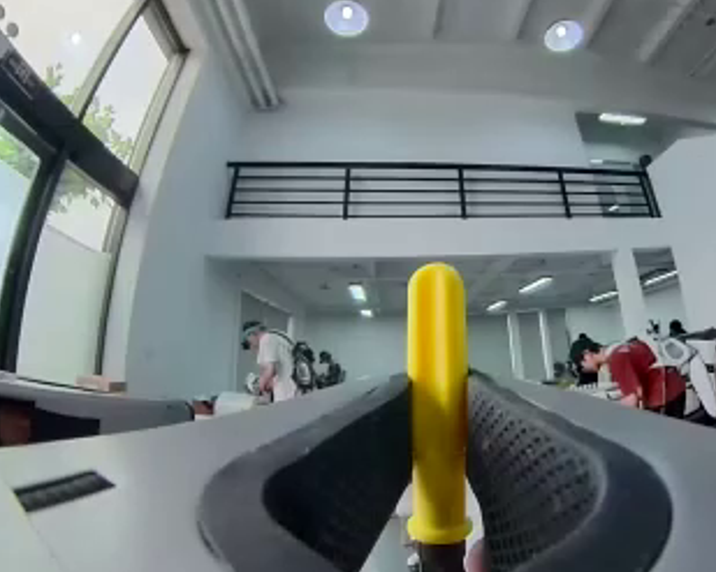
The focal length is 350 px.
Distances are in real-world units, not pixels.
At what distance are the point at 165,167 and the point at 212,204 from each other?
3.431 ft

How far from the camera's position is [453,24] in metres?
4.307

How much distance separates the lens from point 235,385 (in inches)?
202.14

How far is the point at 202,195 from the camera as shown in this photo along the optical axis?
411.1 centimetres

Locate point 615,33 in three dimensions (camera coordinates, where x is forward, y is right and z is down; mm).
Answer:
(3770, 4137, -4118)

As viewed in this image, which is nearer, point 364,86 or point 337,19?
point 337,19

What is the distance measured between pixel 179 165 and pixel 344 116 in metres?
2.277

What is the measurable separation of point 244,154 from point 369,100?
1.916 m

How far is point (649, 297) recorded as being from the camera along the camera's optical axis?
5.649 m

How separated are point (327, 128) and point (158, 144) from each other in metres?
2.200

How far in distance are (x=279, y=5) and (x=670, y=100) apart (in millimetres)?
6922

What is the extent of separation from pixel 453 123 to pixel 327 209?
6.976 feet

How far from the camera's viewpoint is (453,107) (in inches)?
174.72

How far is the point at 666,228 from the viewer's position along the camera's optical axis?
3.572m

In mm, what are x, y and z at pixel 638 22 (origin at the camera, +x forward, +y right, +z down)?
(3402, 4390, -4180)

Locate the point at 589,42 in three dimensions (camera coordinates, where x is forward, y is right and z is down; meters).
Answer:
(4.102, 3.794, -4.058)

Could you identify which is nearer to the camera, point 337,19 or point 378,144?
point 337,19

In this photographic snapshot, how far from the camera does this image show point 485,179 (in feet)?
13.933

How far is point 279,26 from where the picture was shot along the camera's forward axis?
14.930ft

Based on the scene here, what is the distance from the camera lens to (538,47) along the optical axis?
442.1cm
